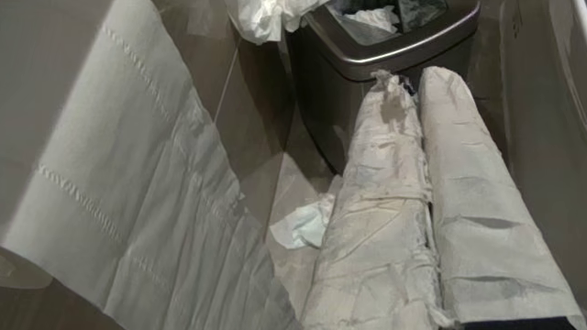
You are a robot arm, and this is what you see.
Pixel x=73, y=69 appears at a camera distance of 19.1 cm.
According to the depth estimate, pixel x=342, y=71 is 58.1 cm from the camera.
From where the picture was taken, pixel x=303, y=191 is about 84.0 cm away.
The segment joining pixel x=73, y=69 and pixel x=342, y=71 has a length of 41.2 cm.
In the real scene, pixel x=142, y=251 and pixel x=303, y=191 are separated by 61.4 cm, point to point.
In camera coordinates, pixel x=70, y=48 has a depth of 19.2 cm.
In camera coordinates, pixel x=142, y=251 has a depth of 23.0 cm.
